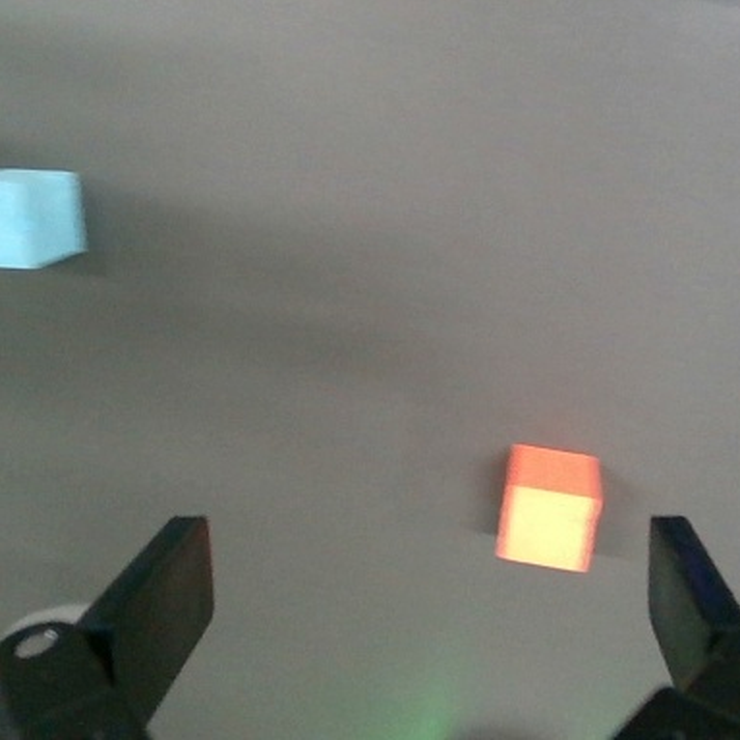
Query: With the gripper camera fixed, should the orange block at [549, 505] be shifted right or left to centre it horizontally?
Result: Left.
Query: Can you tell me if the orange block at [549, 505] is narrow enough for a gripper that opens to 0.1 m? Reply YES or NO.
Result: YES.
